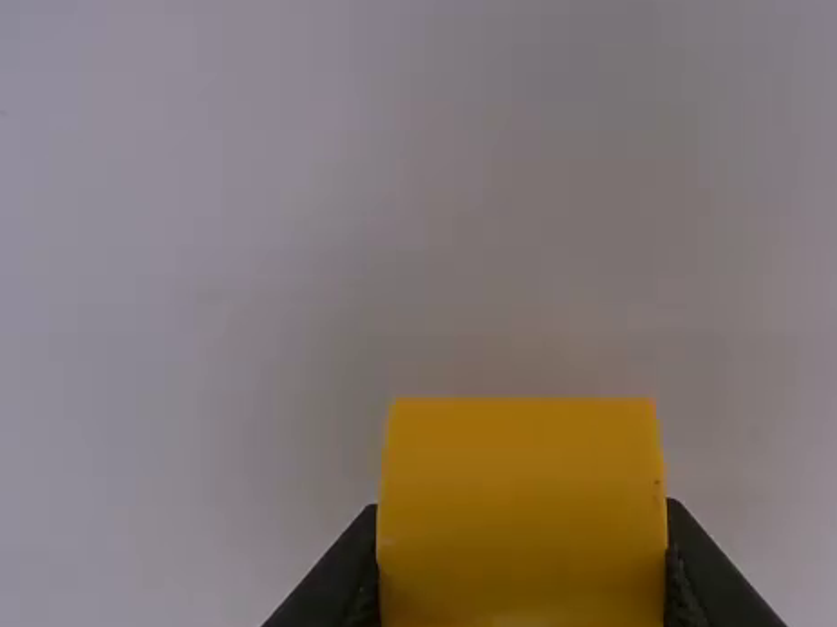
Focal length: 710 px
How far from the tips of my gripper is the yellow block seen at (519, 499)?
a) 2.0 centimetres
b) 3.1 centimetres
Answer: a
